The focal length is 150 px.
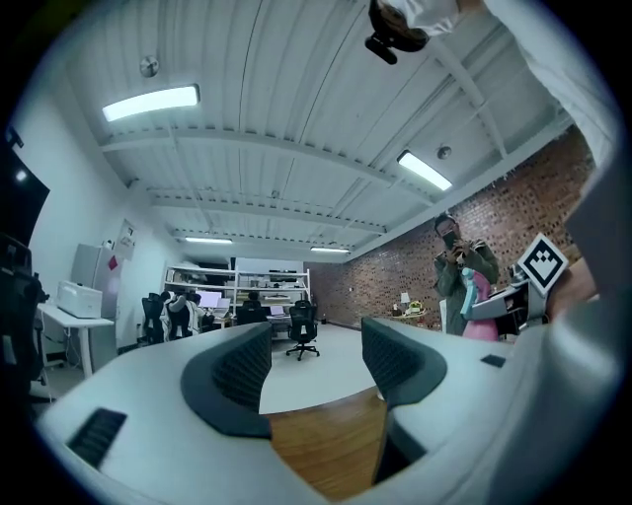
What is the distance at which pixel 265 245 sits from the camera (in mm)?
4071

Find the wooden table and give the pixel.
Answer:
(332, 449)

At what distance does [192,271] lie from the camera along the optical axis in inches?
121.48

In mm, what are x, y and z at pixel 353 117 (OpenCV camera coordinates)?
(371, -1496, 1315)

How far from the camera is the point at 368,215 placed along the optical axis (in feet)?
10.96

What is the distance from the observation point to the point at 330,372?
1.85 m

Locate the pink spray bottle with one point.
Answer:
[481,326]

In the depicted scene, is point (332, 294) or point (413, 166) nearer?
point (413, 166)

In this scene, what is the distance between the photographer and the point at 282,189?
241.5cm

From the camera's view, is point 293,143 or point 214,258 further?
point 214,258

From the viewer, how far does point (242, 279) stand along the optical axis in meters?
3.63

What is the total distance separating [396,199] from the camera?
2.77 m

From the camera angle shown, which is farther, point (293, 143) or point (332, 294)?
point (332, 294)

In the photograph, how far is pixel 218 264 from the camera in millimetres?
4070

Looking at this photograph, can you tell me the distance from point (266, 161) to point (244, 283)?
3.02 metres

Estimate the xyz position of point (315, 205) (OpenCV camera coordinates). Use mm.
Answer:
(-85, -913, 2897)

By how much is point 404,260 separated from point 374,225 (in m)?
1.19

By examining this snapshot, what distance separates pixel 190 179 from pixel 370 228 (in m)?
3.94

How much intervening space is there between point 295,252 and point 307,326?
2507 mm
